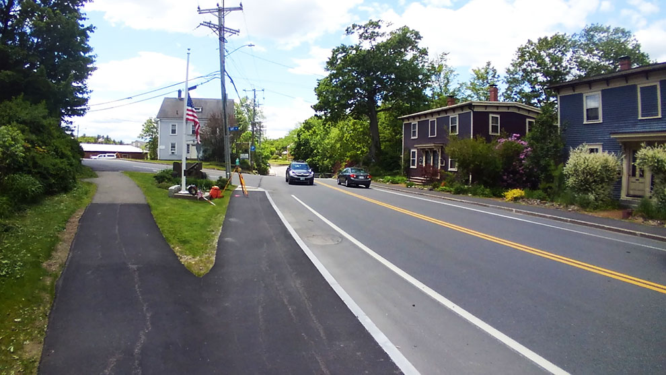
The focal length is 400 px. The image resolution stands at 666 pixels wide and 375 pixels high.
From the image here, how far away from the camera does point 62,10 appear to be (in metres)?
21.2

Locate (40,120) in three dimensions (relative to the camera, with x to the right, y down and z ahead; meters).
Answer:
(-10.03, -2.30, 13.62)

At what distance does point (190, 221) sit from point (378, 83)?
116 ft

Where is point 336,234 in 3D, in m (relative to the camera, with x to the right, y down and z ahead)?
(0.08, 1.28, 10.84)

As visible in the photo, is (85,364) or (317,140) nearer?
(85,364)

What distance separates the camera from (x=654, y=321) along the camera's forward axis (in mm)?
4977

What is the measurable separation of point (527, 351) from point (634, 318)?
194 cm

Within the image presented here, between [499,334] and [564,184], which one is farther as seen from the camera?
[564,184]

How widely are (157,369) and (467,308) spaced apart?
393cm

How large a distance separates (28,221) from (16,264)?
2.82 m

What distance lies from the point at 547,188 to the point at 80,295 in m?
20.7

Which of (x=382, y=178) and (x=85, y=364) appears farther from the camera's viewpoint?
(x=382, y=178)

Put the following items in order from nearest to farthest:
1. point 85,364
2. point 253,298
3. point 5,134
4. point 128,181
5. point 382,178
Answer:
point 85,364 → point 253,298 → point 5,134 → point 128,181 → point 382,178

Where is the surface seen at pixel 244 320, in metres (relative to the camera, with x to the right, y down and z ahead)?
(-1.12, 1.68, 5.04)

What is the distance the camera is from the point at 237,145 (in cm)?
6381

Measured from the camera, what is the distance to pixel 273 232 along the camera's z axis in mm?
10648

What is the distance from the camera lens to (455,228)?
459 inches

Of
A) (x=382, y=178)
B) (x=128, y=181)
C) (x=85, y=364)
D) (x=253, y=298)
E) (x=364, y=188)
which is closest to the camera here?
(x=85, y=364)

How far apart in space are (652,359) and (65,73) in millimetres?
25357

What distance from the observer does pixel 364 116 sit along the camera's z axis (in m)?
53.1

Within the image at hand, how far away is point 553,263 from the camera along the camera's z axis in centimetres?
780

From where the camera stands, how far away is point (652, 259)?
27.6 ft

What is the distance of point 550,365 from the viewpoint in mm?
3969
